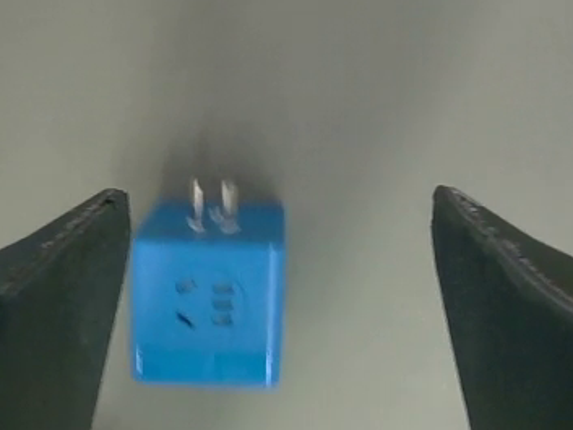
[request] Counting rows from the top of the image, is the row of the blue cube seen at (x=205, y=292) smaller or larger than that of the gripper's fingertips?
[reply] The row number is larger for the blue cube seen at (x=205, y=292).
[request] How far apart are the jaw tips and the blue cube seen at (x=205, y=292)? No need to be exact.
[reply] About 10 centimeters straight-line.
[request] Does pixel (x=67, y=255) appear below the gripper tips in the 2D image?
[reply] Yes.
